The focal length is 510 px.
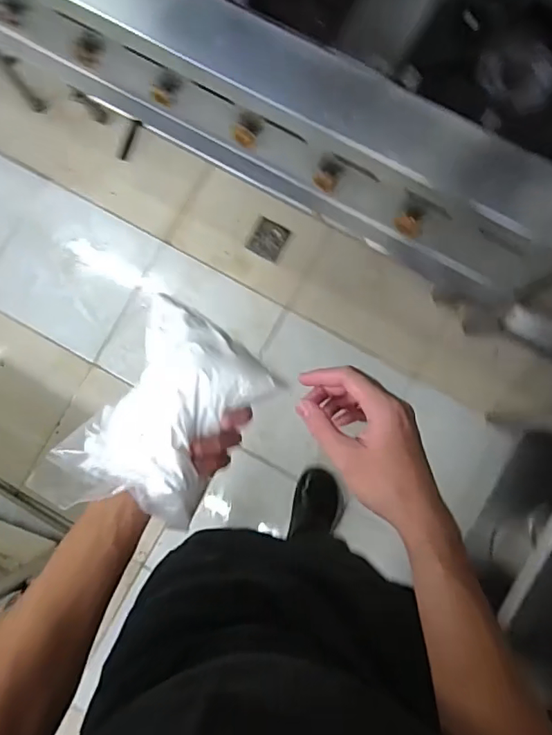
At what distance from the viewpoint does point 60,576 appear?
417 mm

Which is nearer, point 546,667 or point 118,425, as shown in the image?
point 118,425

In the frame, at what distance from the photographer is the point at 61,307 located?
148.3 cm

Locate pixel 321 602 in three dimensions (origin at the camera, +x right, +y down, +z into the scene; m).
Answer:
(0.048, 0.250, 0.546)

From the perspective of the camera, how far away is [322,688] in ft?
1.183

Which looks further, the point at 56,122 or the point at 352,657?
the point at 56,122

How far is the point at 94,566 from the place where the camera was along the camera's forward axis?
0.430m

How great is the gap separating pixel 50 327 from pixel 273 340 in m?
0.653

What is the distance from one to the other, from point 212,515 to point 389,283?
2.700ft

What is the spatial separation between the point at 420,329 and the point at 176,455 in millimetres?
1127

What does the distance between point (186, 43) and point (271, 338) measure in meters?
0.786

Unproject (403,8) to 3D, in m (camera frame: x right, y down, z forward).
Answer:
(0.176, -0.496, 0.709)

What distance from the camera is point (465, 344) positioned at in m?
1.391

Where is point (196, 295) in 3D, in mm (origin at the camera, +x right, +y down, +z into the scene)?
(-234, -211, 1500)

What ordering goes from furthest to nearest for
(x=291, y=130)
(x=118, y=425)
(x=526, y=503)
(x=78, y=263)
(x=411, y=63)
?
(x=78, y=263) > (x=526, y=503) > (x=291, y=130) > (x=411, y=63) > (x=118, y=425)

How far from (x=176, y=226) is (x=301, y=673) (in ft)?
4.250

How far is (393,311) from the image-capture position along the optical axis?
145.4 centimetres

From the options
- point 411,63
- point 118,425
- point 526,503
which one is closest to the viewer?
point 118,425

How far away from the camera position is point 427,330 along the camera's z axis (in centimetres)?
142.8

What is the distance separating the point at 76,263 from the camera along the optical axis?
148.0 cm

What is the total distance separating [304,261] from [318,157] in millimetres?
638

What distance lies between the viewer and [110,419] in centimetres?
48.2

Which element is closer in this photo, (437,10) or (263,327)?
(437,10)
